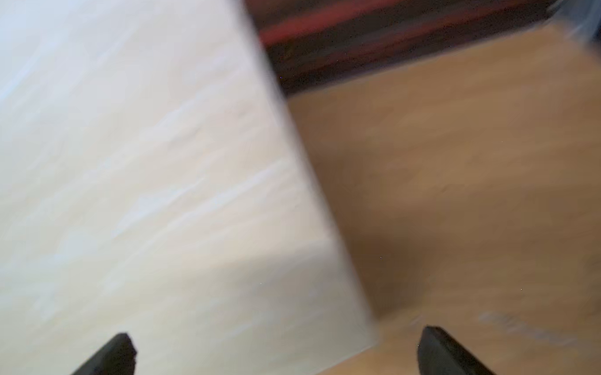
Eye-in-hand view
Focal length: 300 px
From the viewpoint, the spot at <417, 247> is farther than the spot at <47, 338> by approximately 13.4 centimetres.
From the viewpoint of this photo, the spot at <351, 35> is 44.5 centimetres away.
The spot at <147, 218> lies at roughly 12.9 centimetres from the camera.
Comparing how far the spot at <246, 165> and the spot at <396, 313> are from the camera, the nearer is the spot at <246, 165>.
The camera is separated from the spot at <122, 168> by 11.7 centimetres.
